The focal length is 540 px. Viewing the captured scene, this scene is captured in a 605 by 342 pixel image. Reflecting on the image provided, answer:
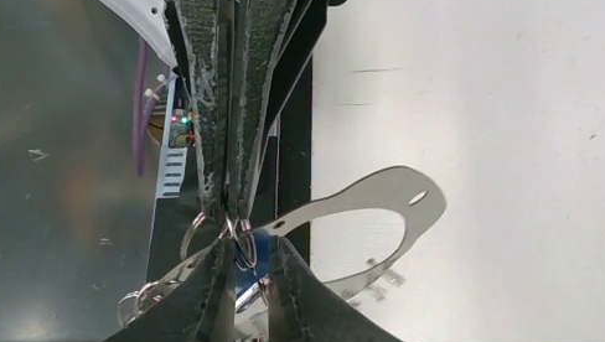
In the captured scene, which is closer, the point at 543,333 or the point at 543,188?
the point at 543,333

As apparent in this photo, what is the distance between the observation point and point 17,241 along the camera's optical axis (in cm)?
55.1

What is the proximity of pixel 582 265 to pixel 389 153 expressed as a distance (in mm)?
198

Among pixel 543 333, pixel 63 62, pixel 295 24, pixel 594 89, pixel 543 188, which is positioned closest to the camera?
pixel 295 24

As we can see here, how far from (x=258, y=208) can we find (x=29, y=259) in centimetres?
25.2

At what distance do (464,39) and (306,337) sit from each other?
1.863 ft

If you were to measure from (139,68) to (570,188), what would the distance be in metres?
0.47

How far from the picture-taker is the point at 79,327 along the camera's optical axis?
0.51 meters

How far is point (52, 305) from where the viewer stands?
20.52 inches

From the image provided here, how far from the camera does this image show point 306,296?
3.89 inches

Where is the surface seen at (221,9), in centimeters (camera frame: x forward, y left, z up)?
(13.1, 2.0, 4.0)

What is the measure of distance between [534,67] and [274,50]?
508 millimetres

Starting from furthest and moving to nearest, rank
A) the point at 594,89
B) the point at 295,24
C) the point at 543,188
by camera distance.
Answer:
the point at 594,89 → the point at 543,188 → the point at 295,24

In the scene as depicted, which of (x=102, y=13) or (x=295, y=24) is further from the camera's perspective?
(x=102, y=13)

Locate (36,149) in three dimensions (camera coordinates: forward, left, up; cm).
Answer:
(59.3, 30.8, 2.5)

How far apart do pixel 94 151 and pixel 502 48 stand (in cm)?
45.6

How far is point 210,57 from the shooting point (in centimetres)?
13.4

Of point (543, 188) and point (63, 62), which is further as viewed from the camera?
point (63, 62)

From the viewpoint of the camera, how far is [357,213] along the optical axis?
53.2cm

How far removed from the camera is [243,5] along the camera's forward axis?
13.2 centimetres

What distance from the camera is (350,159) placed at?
1.815 ft

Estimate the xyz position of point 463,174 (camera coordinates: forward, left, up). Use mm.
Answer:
(537, -155, -3)

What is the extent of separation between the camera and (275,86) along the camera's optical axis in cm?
16.7
